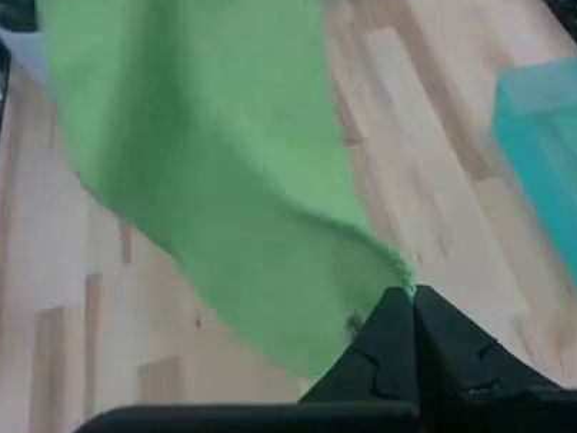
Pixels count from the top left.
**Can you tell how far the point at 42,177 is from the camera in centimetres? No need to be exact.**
54

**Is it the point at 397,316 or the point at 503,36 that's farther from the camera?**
point at 503,36

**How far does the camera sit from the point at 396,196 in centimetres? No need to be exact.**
48

